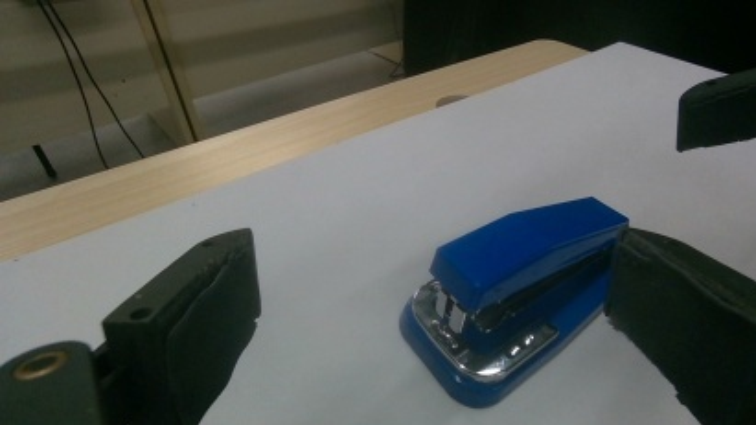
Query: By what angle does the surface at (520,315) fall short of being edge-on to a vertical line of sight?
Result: About 35°.
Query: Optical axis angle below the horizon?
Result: About 42°.
